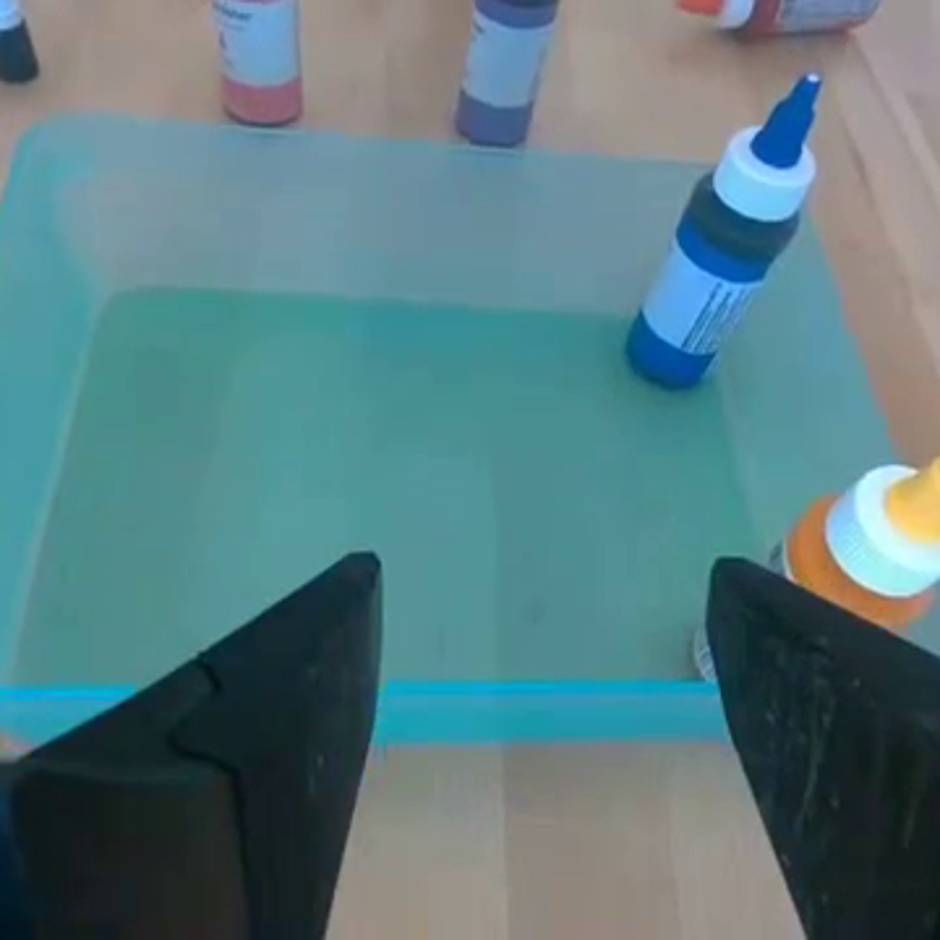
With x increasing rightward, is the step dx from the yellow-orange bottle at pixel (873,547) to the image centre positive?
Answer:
No.
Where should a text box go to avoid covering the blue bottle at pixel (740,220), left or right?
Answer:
Left.
